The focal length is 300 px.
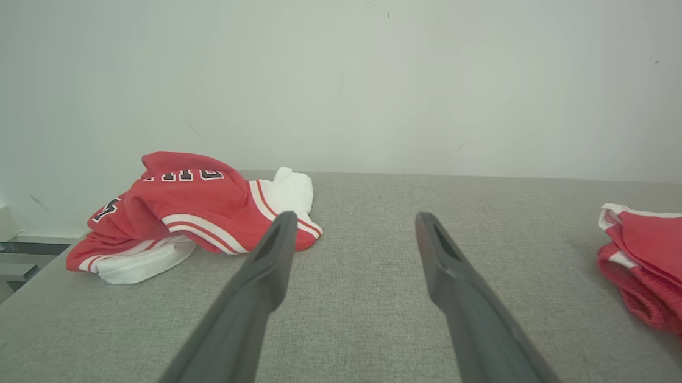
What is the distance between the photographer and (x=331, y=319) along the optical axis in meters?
0.226

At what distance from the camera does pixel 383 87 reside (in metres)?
0.615

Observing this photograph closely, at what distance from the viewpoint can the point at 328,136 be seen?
2.155ft

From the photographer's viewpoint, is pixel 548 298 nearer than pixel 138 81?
Yes

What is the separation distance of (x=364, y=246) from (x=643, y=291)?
24.2cm

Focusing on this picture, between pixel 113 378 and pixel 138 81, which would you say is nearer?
pixel 113 378

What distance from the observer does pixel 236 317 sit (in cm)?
6.6

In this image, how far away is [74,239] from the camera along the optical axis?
30.73 inches

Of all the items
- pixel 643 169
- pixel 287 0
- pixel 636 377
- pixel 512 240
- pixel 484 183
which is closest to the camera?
pixel 636 377

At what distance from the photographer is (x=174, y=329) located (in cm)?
22.2

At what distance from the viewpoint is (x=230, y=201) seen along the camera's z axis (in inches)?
12.68

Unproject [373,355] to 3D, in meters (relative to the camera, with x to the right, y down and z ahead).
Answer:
(0.024, 0.118, 0.202)

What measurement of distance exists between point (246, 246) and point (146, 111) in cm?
54.2

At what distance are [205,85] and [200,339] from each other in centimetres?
66.3

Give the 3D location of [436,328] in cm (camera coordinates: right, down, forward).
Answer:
(7.5, 10.7, 21.9)

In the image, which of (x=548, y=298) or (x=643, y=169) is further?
(x=643, y=169)

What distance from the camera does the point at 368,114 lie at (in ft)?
2.090

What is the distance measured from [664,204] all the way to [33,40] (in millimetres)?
1168

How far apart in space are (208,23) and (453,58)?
479 mm

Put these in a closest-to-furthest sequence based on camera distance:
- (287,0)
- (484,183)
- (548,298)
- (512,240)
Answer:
(548,298) → (512,240) → (484,183) → (287,0)

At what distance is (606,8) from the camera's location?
0.547 metres

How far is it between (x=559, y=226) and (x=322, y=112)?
0.472 metres

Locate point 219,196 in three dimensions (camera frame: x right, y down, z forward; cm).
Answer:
(-12.8, 0.6, 31.0)
